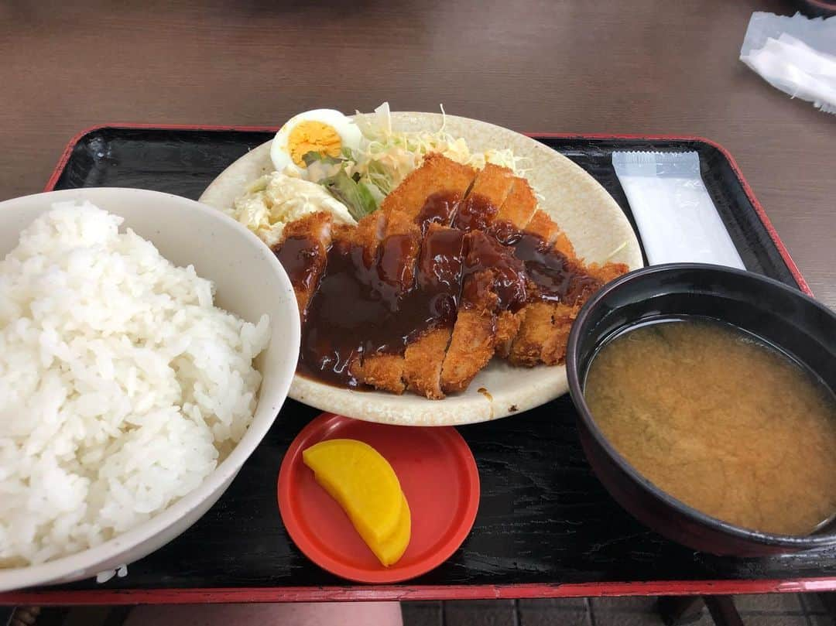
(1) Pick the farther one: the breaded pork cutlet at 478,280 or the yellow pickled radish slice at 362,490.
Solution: The breaded pork cutlet is the farther one.
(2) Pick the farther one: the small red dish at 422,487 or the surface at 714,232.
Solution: The surface at 714,232 is the farther one.
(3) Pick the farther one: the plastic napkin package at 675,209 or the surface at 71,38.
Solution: The surface at 71,38 is the farther one.
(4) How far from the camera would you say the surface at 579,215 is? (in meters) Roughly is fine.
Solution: Somewhere near 0.45m.
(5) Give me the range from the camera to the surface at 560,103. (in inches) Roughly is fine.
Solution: Estimated at 24in.
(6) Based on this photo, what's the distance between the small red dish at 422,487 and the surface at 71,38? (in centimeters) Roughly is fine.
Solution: Around 55cm, point to point.
